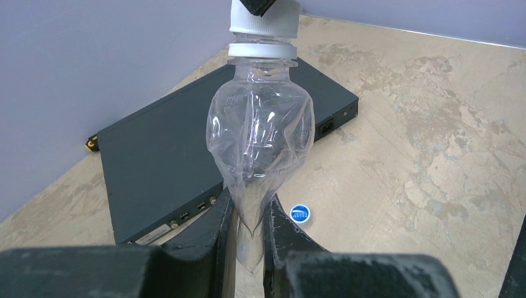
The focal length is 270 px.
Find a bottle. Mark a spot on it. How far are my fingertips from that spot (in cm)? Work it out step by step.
Where the fingertips would meet: pixel (253, 194), depth ≈ 14.8 cm
Bottle: pixel (260, 125), depth ≈ 11.2 cm
Forward = object depth - fingertip depth = 11.2 - 14.8 = -3.6 cm
Right of the fingertips ≈ 0.5 cm
Down from the fingertips ≈ -3.5 cm
Straight-line distance = √(forward² + right² + down²) = √((-3.6)² + 0.5² + (-3.5)²) = 5.0 cm
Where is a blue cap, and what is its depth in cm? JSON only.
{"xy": [300, 211], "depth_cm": 38.2}
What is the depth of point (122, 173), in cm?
46.3
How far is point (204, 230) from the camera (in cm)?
8.7
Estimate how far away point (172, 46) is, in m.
0.64
